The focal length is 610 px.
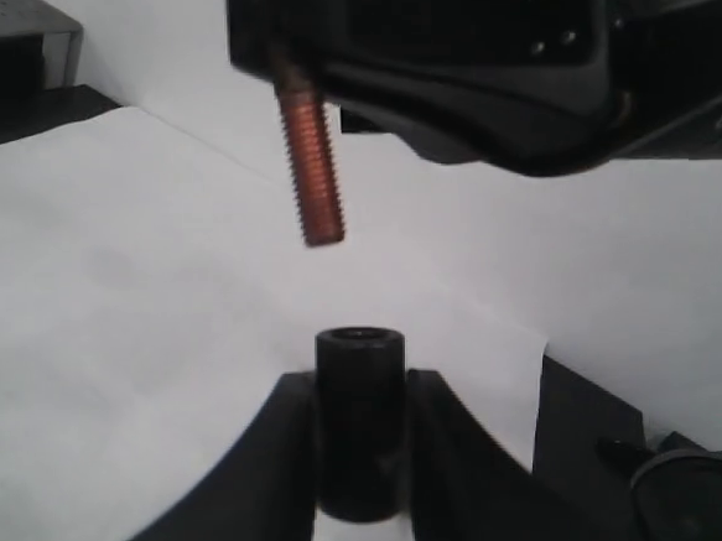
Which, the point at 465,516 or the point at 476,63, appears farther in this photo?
the point at 476,63

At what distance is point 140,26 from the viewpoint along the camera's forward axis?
70.2 centimetres

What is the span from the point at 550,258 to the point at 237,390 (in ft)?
1.19

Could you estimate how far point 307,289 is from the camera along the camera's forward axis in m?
0.61

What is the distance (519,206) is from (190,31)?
41.4 cm

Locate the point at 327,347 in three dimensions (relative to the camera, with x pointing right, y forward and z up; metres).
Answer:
(-0.006, 0.111, -0.014)

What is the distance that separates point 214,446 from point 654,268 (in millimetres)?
454

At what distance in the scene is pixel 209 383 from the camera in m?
0.47

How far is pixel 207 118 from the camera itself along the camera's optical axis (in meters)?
0.73

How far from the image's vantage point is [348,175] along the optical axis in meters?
0.70

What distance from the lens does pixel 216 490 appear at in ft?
0.26

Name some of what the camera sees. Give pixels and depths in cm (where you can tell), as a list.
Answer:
- black sleeve (359, 409): 10.8 cm
- copper bolt (307, 161)

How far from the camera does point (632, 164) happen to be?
581mm

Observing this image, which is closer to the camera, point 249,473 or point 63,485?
point 249,473

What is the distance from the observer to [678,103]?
0.11 metres

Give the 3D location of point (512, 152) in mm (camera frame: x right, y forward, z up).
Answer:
(30, 122, 24)

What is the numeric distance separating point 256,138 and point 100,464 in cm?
43.0

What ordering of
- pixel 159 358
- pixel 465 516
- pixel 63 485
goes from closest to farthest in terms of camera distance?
pixel 465 516, pixel 63 485, pixel 159 358
